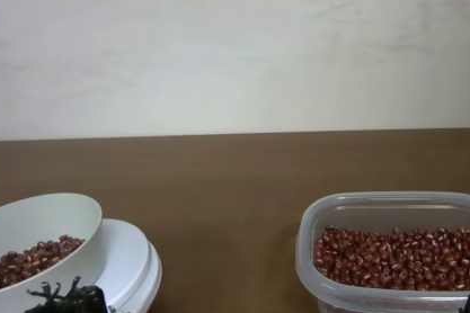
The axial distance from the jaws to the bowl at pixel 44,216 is 21cm.
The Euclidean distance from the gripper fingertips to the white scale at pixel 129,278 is 24cm.
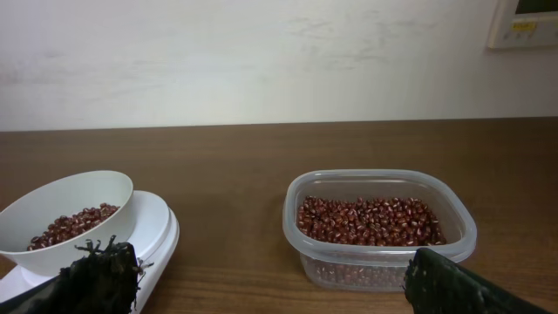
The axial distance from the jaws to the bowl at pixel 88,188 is 21cm.
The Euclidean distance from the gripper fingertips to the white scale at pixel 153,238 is 24cm.
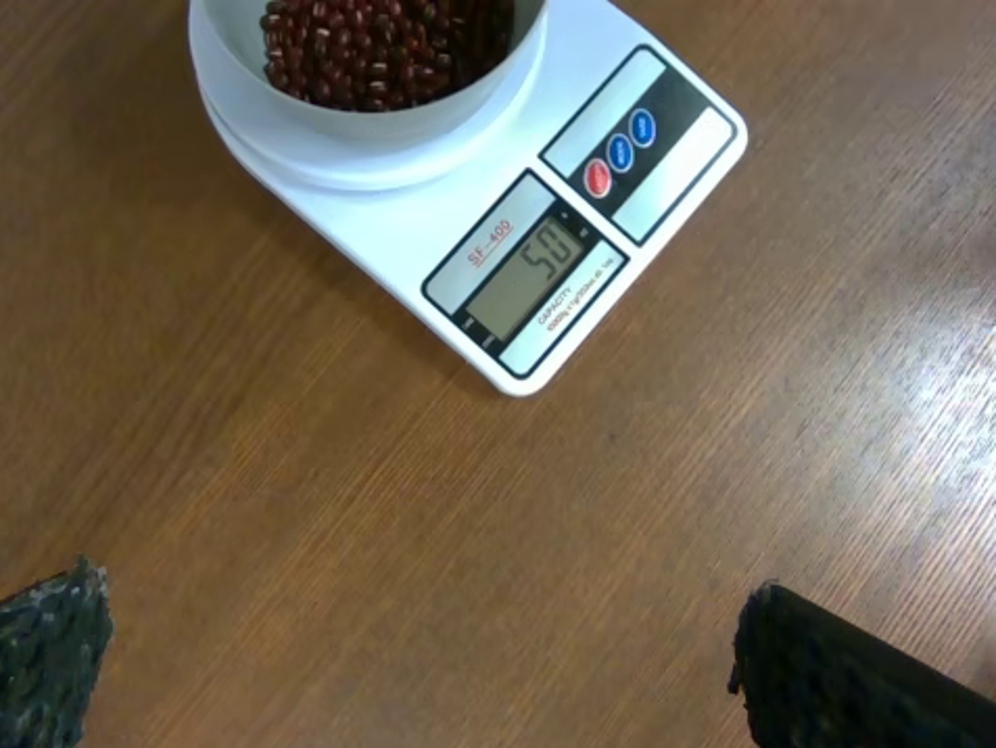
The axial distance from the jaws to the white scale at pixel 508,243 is 20cm.
